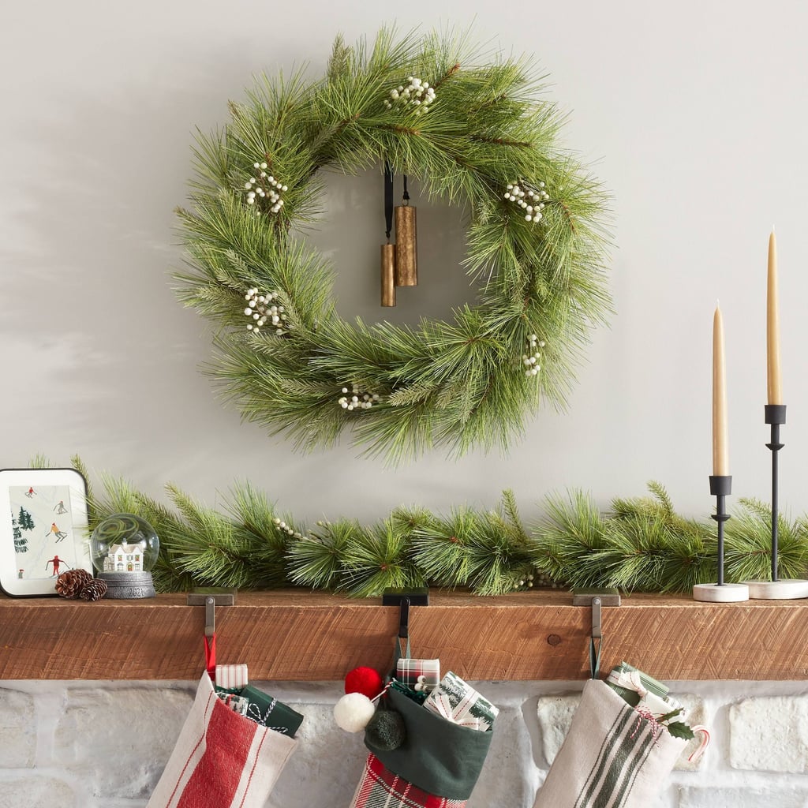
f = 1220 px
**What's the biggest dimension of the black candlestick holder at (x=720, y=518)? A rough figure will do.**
19 centimeters

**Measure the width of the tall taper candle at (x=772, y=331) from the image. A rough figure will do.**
2 centimeters

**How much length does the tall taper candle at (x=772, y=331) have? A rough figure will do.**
27 centimeters

